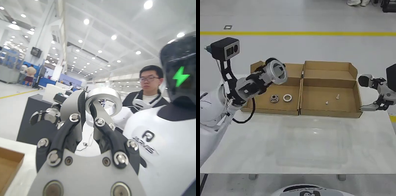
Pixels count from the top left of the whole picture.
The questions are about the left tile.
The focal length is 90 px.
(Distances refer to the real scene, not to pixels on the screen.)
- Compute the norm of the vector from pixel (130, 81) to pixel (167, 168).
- 8.14 m
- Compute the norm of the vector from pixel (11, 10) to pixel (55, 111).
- 8.31 m
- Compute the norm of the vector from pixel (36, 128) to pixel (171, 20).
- 5.90 m
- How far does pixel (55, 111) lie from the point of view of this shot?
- 0.42 m
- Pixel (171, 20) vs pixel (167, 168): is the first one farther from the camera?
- yes
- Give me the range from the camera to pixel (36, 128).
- 1.11 m
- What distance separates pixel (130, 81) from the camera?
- 7.77 m
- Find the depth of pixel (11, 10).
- 4.22 m
